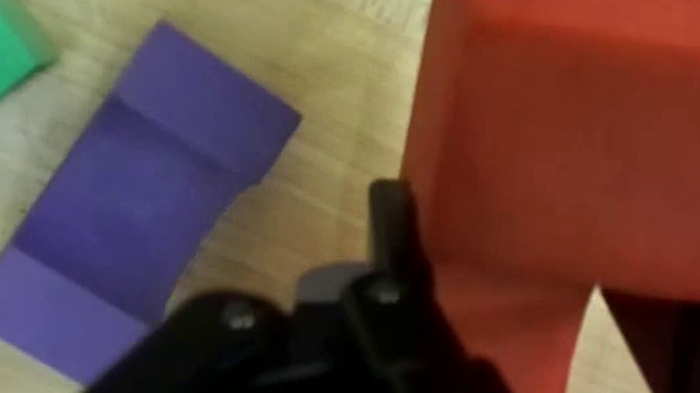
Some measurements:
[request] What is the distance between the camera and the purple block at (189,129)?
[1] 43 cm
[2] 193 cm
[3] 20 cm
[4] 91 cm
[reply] [3] 20 cm
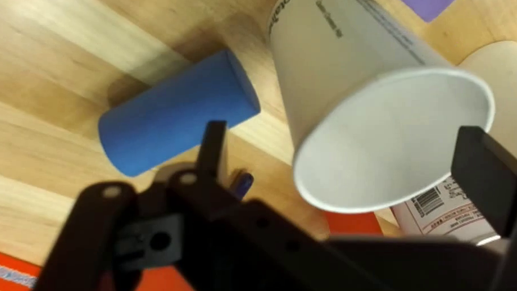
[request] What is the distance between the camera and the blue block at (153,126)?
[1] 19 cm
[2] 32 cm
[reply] [1] 19 cm
